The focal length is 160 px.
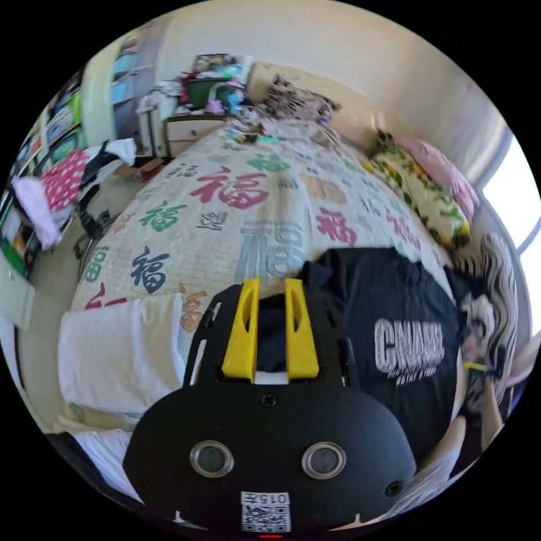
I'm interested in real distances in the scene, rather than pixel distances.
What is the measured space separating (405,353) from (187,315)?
46.0cm

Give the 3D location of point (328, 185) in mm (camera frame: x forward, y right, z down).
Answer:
(528, 209, -345)

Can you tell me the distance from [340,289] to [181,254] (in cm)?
31.8

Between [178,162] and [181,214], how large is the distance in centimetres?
36.3

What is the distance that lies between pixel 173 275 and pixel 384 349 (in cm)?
44.2

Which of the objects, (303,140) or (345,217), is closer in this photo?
(345,217)

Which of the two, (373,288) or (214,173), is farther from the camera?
(214,173)

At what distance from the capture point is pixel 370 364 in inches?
9.65

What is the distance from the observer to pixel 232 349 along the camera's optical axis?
69mm

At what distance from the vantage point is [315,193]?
47.3cm

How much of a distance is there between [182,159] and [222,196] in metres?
0.354

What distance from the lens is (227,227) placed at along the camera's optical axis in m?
0.321

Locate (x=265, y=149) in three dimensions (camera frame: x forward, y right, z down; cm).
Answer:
(60.5, -3.9, -59.8)

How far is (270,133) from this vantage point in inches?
28.50

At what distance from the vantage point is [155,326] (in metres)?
0.176

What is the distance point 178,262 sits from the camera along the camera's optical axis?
10.25 inches

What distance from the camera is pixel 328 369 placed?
0.195ft

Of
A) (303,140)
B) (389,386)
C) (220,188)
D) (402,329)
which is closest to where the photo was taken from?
(389,386)

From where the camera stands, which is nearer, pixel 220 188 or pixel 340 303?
pixel 340 303

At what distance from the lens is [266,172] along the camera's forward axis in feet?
1.566

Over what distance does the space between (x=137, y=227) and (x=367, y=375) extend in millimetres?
591

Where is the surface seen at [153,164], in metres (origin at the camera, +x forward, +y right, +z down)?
(0.977, -1.116, -1.025)

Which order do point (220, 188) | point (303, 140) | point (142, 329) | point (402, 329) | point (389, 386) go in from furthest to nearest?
point (303, 140) > point (220, 188) > point (402, 329) > point (389, 386) > point (142, 329)
